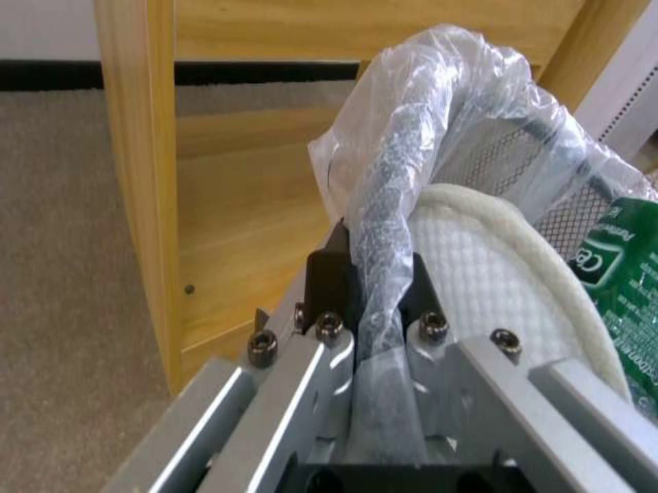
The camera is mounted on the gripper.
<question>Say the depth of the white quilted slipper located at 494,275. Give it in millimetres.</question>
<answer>Approximately 181 millimetres</answer>
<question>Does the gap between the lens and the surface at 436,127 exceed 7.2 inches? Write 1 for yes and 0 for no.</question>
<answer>0</answer>
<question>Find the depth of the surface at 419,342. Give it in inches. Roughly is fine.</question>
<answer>Approximately 4 inches</answer>
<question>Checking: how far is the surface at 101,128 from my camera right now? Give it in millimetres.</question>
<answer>Approximately 706 millimetres</answer>
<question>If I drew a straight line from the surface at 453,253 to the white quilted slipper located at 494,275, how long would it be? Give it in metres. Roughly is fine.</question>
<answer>Approximately 0.02 metres</answer>
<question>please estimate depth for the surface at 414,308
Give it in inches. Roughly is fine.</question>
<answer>Approximately 4 inches</answer>
